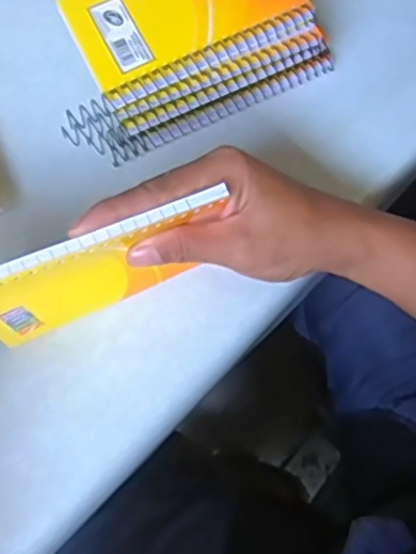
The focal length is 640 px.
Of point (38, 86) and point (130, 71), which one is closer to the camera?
point (130, 71)

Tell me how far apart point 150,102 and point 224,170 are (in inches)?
3.22

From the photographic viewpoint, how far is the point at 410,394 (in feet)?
1.551

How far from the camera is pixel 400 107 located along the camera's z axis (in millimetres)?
388

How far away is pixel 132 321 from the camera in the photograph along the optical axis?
0.366 m

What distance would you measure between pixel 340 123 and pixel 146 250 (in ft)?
0.507

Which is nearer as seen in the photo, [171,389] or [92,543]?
[171,389]

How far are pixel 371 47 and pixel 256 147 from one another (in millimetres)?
107

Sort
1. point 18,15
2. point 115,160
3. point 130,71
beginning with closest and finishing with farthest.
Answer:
point 130,71 → point 115,160 → point 18,15

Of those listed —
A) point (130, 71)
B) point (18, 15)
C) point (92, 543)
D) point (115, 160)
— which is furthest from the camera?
point (92, 543)

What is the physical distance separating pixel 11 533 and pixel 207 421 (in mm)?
796

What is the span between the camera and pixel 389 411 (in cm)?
47.6

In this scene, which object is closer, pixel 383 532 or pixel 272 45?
pixel 272 45

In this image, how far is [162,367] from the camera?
1.183 feet

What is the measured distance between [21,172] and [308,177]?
0.561 ft

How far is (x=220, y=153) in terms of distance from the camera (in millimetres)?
310

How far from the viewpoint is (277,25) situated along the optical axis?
13.75 inches

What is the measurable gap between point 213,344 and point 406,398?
186mm

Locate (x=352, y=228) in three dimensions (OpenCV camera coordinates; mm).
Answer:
(74, -25, 322)

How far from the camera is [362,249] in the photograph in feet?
1.069

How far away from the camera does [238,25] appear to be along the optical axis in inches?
13.75

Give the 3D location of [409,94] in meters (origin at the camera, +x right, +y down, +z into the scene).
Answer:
(0.130, -0.117, 0.390)

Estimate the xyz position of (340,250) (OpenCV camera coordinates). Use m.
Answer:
(0.068, -0.013, 0.324)
